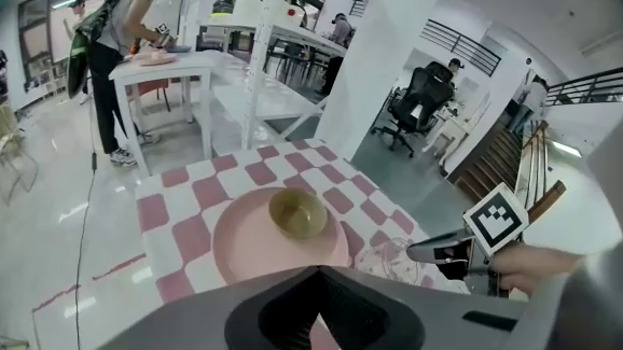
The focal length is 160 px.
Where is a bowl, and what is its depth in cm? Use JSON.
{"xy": [301, 217], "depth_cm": 35.5}
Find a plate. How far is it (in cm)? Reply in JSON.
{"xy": [250, 247], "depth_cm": 27.7}
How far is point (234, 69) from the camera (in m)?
1.177
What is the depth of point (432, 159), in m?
2.485
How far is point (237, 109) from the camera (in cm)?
72.2
